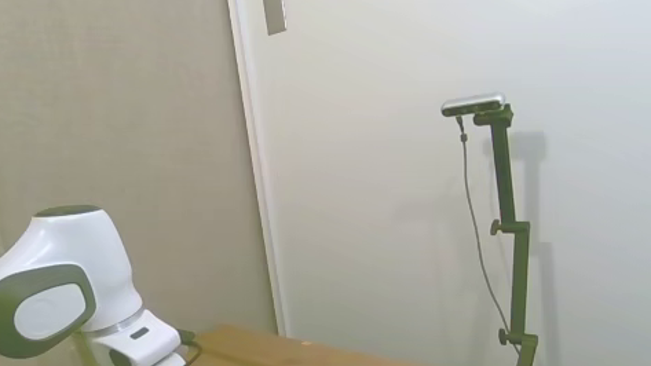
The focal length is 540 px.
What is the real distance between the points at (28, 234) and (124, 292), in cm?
11.5
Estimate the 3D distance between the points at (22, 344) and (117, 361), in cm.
10.6
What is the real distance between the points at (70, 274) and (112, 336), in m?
0.093
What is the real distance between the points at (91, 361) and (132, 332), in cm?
5.9
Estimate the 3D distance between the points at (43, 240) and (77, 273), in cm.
4.8
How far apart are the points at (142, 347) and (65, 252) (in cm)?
12.7
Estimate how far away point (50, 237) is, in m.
0.547
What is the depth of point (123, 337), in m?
0.597
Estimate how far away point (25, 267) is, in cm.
52.2
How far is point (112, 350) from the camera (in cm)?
58.9
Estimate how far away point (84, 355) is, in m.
0.612
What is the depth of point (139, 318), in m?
0.620
